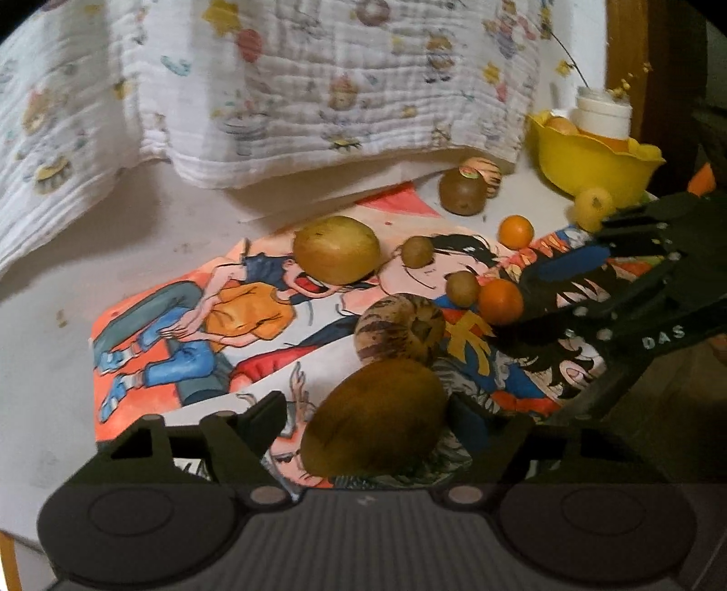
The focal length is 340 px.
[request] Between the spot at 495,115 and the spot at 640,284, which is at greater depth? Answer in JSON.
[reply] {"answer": "spot at 495,115"}
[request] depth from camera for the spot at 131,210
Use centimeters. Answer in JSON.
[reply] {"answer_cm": 22.4}
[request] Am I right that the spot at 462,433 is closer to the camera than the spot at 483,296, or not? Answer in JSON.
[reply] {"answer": true}
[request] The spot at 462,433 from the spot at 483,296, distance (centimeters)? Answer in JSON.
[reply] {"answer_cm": 11.6}
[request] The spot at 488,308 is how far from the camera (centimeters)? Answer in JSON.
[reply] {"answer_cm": 21.8}
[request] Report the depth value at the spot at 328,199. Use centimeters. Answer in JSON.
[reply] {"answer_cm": 31.6}
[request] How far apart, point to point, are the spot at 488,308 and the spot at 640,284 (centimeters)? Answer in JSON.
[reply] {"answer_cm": 10.8}
